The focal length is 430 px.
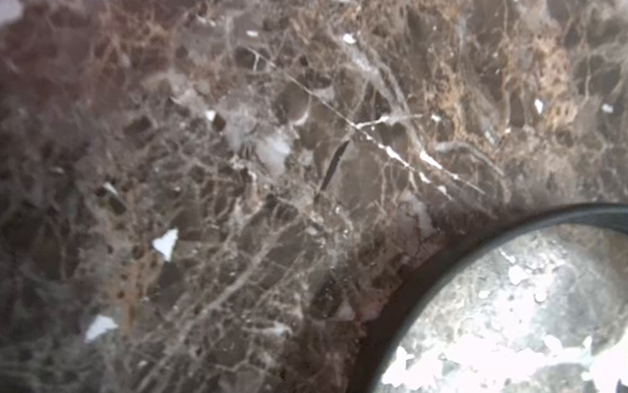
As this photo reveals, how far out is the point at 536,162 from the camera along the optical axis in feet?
0.47

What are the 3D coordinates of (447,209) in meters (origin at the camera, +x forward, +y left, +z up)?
(0.140, -0.045, -0.004)

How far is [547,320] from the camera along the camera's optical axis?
0.439 feet

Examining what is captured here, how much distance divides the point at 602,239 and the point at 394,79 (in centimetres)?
9.1

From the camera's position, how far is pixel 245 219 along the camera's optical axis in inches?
5.47

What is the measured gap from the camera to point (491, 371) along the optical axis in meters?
0.13

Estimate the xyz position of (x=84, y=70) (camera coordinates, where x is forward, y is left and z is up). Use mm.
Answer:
(146, 67, 34)

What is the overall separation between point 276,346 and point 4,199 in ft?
0.29

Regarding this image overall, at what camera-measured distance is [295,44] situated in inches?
5.82

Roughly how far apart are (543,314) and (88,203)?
0.486 ft

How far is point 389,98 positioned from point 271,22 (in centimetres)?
4.4

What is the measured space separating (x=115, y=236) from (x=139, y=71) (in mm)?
48

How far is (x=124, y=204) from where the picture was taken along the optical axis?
14.0cm

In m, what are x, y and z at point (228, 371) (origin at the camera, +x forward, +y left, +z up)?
(0.132, 0.025, -0.050)

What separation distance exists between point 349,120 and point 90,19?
83 millimetres

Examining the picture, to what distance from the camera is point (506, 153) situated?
0.14m

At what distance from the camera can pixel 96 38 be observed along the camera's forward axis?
0.15 m

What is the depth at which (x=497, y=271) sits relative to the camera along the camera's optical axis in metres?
0.14
